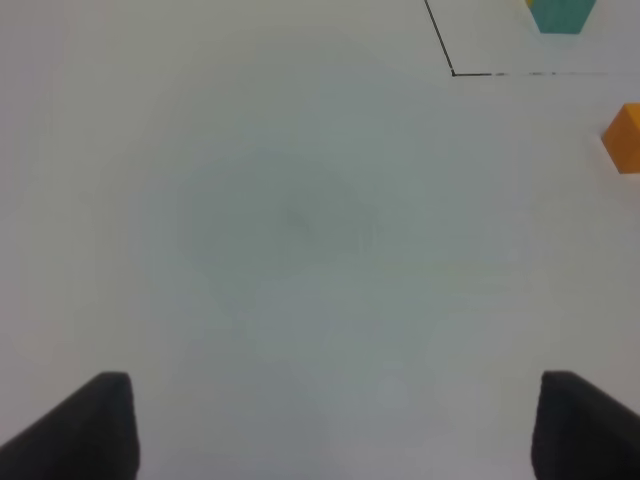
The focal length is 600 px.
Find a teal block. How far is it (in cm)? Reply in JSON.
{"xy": [554, 15], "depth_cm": 57.1}
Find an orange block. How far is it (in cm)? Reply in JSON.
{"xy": [621, 140], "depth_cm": 48.2}
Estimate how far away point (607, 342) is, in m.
0.399
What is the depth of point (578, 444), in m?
0.105
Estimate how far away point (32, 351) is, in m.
0.359
